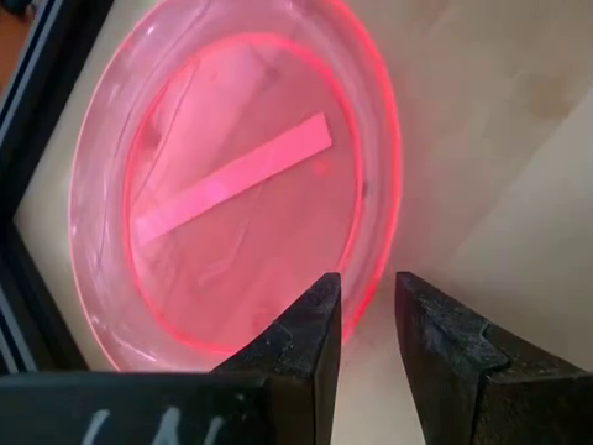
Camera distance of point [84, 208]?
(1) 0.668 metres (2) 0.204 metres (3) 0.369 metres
2

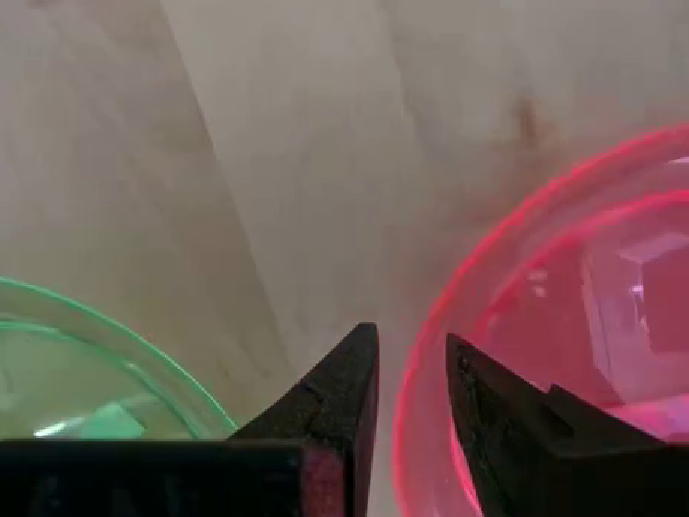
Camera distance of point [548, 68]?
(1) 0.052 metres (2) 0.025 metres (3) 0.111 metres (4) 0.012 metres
3

